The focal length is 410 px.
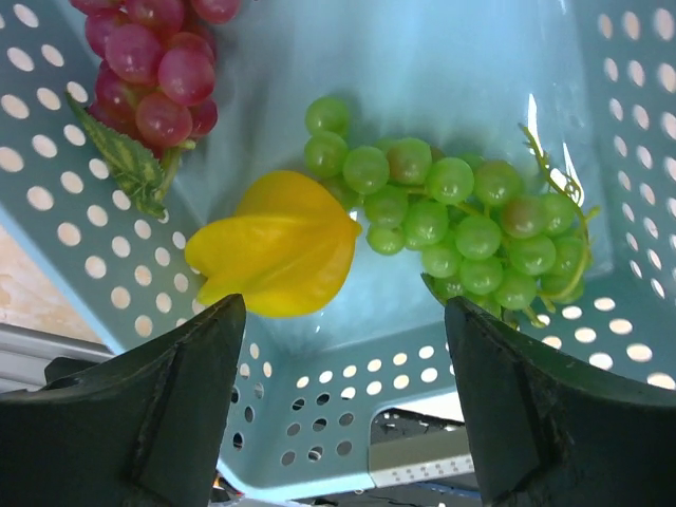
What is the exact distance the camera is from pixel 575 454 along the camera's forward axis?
66 millimetres

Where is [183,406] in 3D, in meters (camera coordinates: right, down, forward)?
(-0.037, 0.035, 0.095)

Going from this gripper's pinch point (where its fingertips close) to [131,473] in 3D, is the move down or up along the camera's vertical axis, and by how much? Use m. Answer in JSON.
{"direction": "down", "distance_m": 0.020}

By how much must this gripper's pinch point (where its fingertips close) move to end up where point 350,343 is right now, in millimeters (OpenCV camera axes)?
(3, 34, 95)

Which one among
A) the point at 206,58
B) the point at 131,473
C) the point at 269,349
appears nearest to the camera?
the point at 131,473

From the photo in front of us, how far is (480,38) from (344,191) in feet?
0.268

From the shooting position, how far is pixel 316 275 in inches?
6.00

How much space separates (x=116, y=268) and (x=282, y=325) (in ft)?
0.343

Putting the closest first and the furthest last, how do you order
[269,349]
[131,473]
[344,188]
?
1. [131,473]
2. [344,188]
3. [269,349]

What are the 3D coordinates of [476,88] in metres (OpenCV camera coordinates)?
(0.056, -0.070, 0.172)

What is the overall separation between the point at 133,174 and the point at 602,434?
0.158 meters

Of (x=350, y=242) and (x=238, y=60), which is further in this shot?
(x=238, y=60)

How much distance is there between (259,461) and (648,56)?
224 mm

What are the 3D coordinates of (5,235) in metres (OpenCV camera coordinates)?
(-0.196, -0.011, 0.237)

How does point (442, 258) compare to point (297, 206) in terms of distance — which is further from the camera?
point (442, 258)

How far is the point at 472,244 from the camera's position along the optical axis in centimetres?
16.7

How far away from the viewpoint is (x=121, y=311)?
15.9 cm

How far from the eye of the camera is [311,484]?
18.5cm

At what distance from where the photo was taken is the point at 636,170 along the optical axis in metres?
0.152

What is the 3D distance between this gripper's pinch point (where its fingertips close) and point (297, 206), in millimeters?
41

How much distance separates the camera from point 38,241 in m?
0.137

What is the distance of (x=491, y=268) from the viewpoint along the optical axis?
0.173m

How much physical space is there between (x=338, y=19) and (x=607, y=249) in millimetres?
163

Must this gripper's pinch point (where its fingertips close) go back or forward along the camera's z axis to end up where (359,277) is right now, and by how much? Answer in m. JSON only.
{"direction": "forward", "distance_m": 0.073}

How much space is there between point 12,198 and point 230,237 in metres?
0.070

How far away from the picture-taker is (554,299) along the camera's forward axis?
0.181m

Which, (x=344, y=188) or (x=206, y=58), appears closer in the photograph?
(x=206, y=58)
